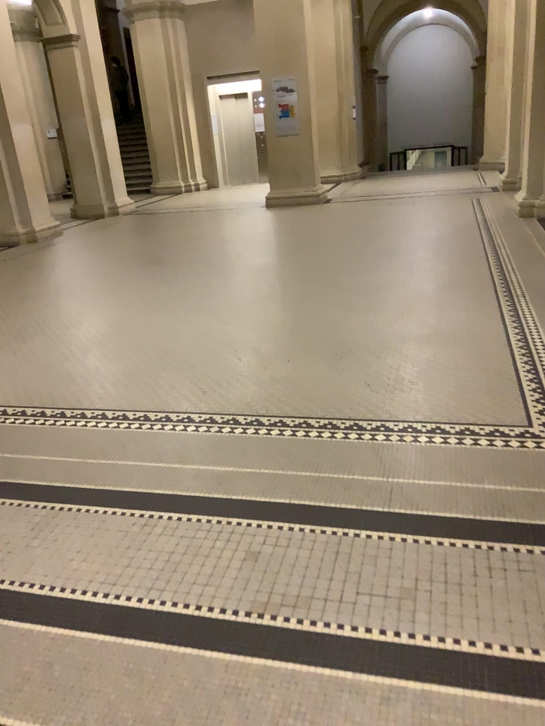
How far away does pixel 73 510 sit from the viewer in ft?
8.03

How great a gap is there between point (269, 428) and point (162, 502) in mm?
703

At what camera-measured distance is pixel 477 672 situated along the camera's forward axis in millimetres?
1565

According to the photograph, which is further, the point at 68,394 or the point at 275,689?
the point at 68,394

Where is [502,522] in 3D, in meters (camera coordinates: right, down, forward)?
(0.81, 0.58, 2.11)

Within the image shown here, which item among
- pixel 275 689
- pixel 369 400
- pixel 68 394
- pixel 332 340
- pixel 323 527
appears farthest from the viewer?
pixel 332 340

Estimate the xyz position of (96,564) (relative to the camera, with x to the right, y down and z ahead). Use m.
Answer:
(-0.61, 0.73, 2.11)

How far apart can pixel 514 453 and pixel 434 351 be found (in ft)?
3.99

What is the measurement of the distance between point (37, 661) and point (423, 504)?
1.38m

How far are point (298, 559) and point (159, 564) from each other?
480 millimetres

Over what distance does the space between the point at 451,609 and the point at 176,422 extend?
1.71 m

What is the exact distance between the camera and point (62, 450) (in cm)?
292

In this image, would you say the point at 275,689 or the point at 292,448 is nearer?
the point at 275,689

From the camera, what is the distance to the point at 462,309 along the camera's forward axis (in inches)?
170

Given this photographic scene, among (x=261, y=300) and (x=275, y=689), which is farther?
(x=261, y=300)

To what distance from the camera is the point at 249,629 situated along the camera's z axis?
5.78 ft

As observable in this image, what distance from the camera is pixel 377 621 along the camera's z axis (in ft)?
5.76

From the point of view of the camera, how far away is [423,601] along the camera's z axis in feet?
5.94

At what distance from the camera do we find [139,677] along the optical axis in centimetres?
164

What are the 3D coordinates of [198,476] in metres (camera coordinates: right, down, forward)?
(-0.31, 0.52, 2.59)

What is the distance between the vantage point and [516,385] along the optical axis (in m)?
3.09

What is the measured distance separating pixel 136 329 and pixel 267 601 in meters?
3.05

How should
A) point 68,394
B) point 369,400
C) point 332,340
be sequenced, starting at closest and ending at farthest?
point 369,400 < point 68,394 < point 332,340
